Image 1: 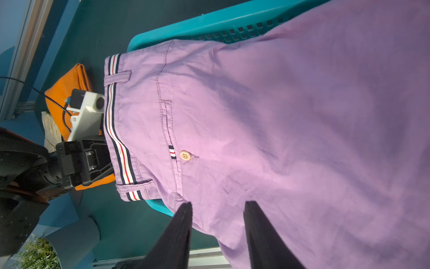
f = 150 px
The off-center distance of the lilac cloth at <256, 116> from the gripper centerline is 4.2 cm right.
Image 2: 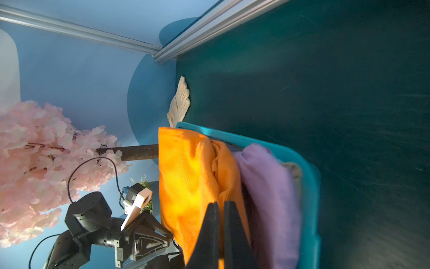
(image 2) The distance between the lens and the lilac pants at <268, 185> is 12.7 cm.
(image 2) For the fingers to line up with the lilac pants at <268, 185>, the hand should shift 4.5 cm right.
